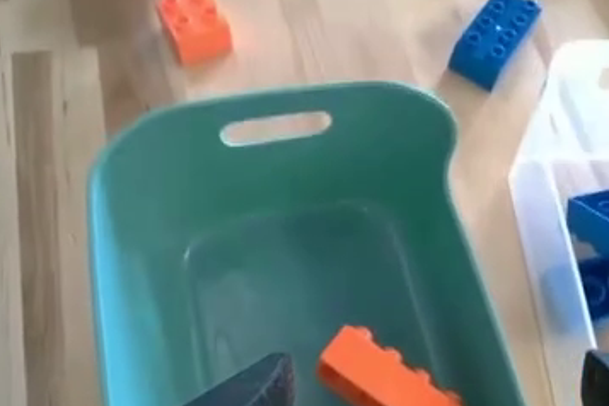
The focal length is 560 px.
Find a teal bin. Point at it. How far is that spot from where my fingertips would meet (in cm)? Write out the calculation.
Where the fingertips would meet: pixel (443, 374), depth ≈ 10.9 cm
Teal bin: pixel (150, 227), depth ≈ 23.9 cm
Forward = object depth - fingertip depth = 23.9 - 10.9 = 13.0 cm
Right of the fingertips ≈ -11.4 cm
Down from the fingertips ≈ -4.1 cm
Straight-line distance = √(forward² + right² + down²) = √(13.0² + (-11.4)² + (-4.1)²) = 17.8 cm
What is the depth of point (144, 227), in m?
0.23
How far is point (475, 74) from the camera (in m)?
0.34
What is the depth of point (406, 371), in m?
0.24
